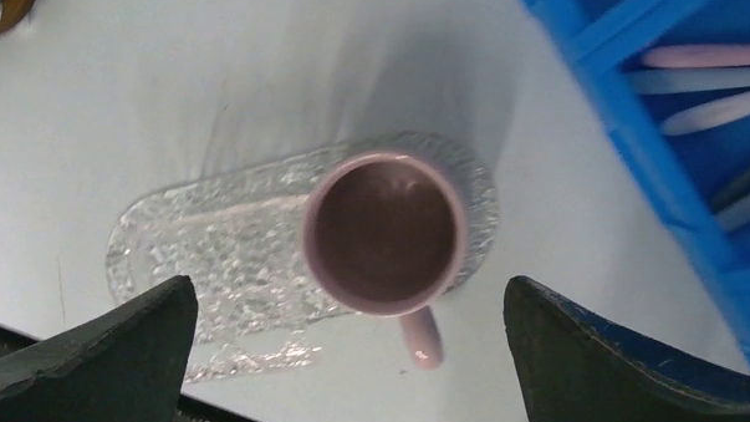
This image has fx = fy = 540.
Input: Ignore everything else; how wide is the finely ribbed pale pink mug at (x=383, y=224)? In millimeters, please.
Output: My estimate is 87 millimeters.
